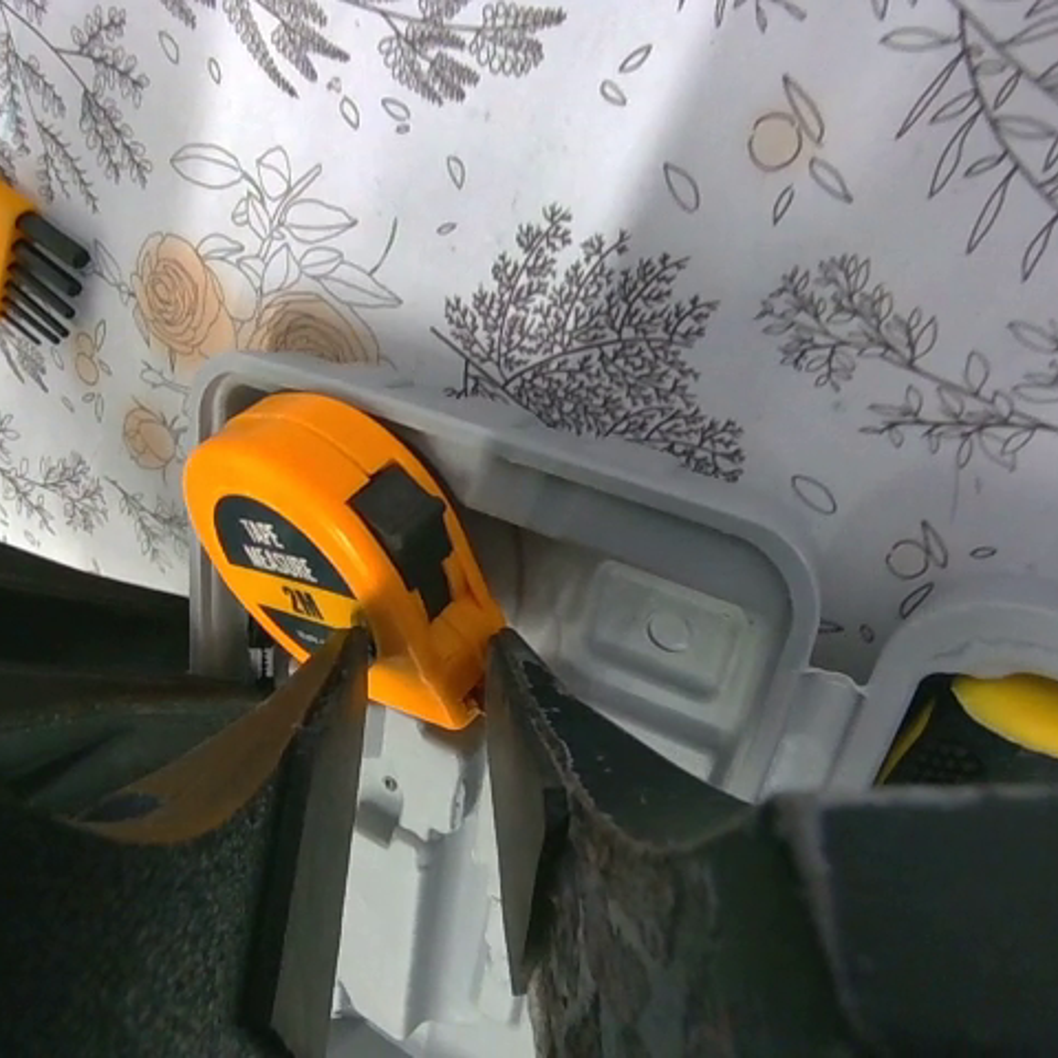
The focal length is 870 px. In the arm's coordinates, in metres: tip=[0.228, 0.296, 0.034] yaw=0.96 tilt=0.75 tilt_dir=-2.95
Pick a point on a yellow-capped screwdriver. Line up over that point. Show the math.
Yellow-capped screwdriver: at (1017, 715)
Where the gripper would land: (424, 646)
Offset right in the picture ≈ 0.085 m
Offset up in the picture ≈ 0.009 m (measured in the arm's xy plane; from this camera angle, the point appears below the landing spot)
Picture right, in the arm's axes = (cos(yaw), sin(yaw)) = (cos(0.96), sin(0.96)) = (0.574, 0.819)
Picture up, in the arm's axes = (-sin(yaw), cos(yaw)) = (-0.819, 0.574)
Move = offset right * picture right + offset up * picture up = 0.085 * (0.574, 0.819) + 0.009 * (-0.819, 0.574) = (0.041, 0.075) m
Target = tip + move = (0.228, 0.296) + (0.041, 0.075) = (0.269, 0.371) m
Distance to move = sqrt(0.041^2 + 0.075^2) = 0.085 m
Lined up already (within 0.02 m)? 0.085 >= 0.02, so no
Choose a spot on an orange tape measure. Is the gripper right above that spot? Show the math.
Orange tape measure: at (322, 554)
Where the gripper would land: (424, 646)
Offset right in the picture ≈ -0.011 m
Offset up in the picture ≈ 0.019 m
Picture right, in the arm's axes = (cos(yaw), sin(yaw)) = (cos(0.96), sin(0.96)) = (0.574, 0.819)
Picture up, in the arm's axes = (-sin(yaw), cos(yaw)) = (-0.819, 0.574)
Move = offset right * picture right + offset up * picture up = -0.011 * (0.574, 0.819) + 0.019 * (-0.819, 0.574) = (-0.022, 0.002) m
Target = tip + move = (0.228, 0.296) + (-0.022, 0.002) = (0.206, 0.298) m
Distance to move = sqrt((-0.022)^2 + 0.002^2) = 0.022 m
Lined up (within 0.02 m)? 0.022 >= 0.02, so no
